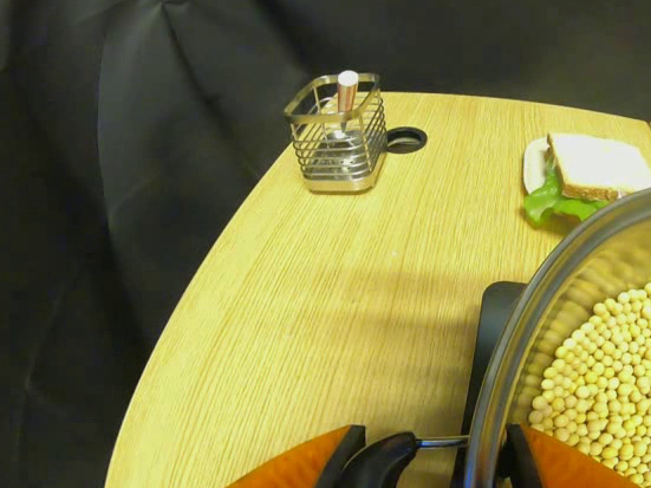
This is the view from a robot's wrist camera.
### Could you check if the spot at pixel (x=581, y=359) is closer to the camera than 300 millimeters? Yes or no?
Yes.

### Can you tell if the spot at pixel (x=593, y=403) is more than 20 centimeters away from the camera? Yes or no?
No.

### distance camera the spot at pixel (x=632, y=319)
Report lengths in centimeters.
14.4 centimeters.

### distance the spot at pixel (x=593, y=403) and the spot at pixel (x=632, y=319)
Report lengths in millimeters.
57 millimeters.

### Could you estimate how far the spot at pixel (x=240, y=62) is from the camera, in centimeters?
52.2 centimeters.

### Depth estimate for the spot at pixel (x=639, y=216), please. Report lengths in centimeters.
12.5 centimeters.

